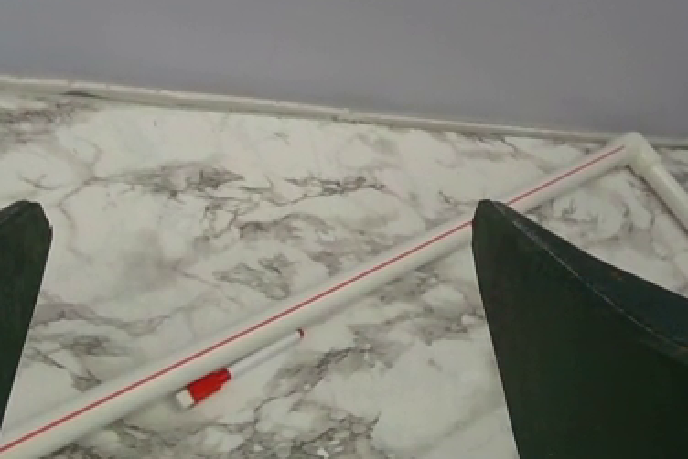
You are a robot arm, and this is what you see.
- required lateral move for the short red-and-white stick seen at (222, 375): left
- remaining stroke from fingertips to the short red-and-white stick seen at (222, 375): 4 in
